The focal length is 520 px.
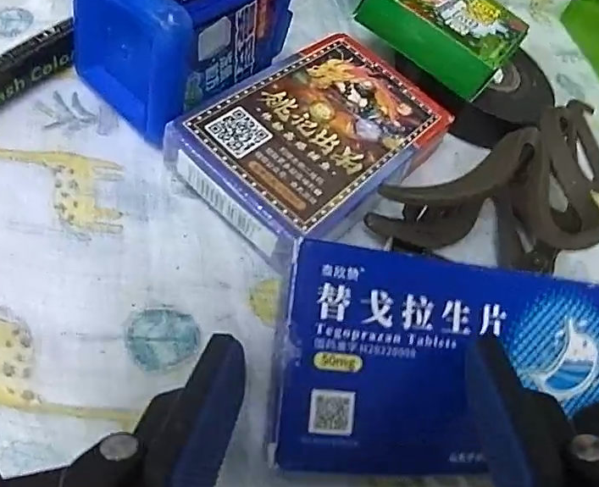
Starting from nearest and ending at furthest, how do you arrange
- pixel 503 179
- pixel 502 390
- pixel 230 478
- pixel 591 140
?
pixel 502 390 → pixel 230 478 → pixel 503 179 → pixel 591 140

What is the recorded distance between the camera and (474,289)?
125mm

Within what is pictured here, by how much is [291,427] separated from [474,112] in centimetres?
13.9

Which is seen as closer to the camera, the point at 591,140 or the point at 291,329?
the point at 291,329

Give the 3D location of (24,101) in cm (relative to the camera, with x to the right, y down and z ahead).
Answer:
(-9.6, -4.7, 15.6)

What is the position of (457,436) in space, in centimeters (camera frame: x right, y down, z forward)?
(3.6, 4.6, 11.3)

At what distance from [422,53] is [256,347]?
124 mm

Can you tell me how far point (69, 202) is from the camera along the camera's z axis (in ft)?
0.468

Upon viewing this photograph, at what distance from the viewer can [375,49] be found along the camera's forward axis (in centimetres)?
21.4

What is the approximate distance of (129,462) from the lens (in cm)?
7.6

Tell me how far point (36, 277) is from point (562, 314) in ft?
0.468

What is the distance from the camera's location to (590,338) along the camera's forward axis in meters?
0.126

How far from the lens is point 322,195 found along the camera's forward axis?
14.6 cm

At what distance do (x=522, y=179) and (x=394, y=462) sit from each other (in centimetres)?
10.0

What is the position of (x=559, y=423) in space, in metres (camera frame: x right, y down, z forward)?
(0.045, 0.033, 0.079)

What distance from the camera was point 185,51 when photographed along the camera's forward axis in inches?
5.10

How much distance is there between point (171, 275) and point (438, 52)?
12.4cm

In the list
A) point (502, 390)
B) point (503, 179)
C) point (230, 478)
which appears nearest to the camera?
point (502, 390)

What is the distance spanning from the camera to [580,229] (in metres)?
0.146

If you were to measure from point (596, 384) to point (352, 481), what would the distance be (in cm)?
7.0

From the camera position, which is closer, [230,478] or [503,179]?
[230,478]

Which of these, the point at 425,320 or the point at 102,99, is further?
the point at 102,99

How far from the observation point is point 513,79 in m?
0.207
